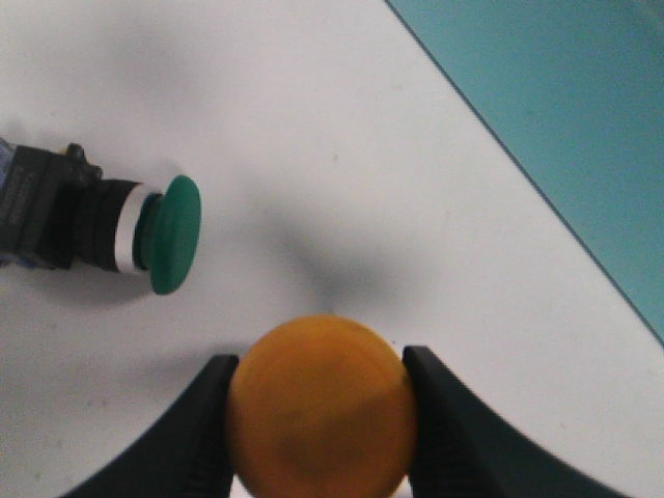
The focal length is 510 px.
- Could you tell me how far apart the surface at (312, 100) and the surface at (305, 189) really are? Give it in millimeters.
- 37 mm
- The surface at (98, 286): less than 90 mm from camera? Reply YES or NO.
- NO
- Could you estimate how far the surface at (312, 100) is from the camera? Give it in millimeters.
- 202 mm
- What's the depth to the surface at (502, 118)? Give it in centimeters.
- 20.1 cm
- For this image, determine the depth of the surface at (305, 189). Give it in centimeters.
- 19.4 cm
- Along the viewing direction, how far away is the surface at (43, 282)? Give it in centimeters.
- 17.3 cm
